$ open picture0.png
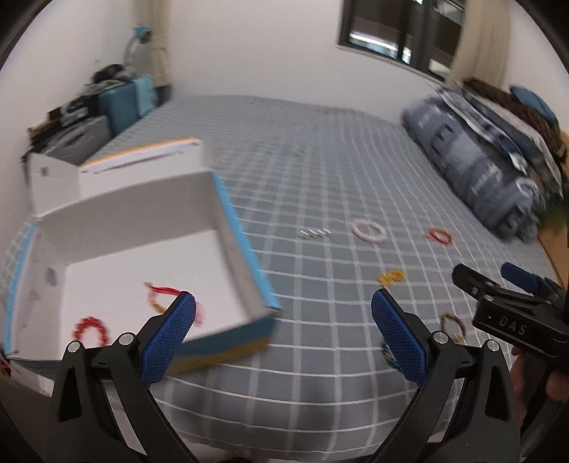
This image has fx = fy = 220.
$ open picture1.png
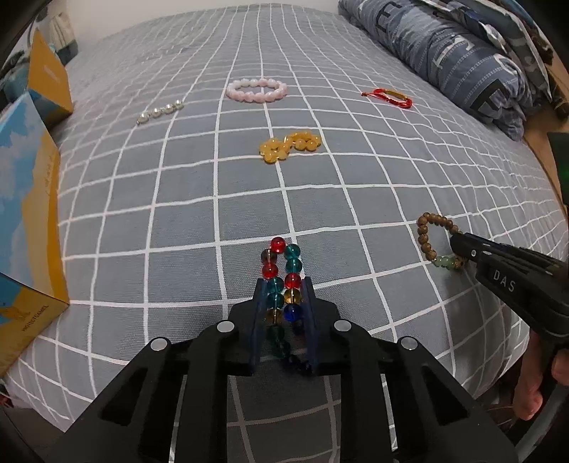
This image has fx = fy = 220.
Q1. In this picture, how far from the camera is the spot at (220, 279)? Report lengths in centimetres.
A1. 12.4

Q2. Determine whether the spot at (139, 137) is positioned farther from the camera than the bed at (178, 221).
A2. Yes

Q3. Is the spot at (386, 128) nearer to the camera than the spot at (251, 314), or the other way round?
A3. spot at (251, 314)

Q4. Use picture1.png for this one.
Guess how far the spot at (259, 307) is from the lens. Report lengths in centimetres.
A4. 8.9

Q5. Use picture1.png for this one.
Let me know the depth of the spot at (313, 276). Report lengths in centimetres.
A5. 13.2

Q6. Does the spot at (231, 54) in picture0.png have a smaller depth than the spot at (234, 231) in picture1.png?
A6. No

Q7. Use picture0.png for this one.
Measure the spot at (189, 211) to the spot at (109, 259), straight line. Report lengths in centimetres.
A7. 17.3

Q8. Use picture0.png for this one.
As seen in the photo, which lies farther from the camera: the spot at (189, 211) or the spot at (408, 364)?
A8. spot at (189, 211)

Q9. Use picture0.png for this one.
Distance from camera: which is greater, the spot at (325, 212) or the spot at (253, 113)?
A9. spot at (253, 113)

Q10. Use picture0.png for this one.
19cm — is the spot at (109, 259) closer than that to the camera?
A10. No

